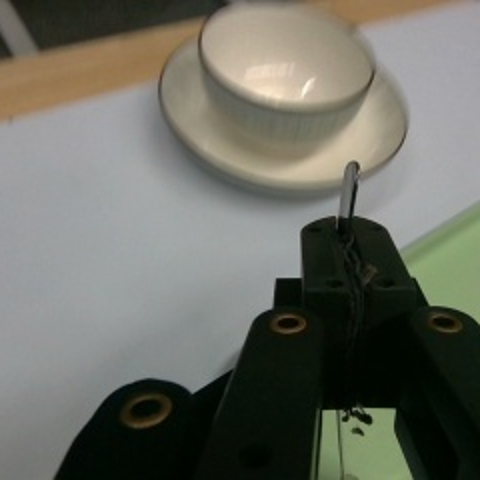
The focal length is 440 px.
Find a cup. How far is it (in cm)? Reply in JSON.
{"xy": [287, 59], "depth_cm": 32.0}
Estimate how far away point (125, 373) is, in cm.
21.8
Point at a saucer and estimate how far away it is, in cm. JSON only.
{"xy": [369, 141], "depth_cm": 32.3}
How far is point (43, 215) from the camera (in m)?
0.260
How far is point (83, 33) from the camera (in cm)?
137.8
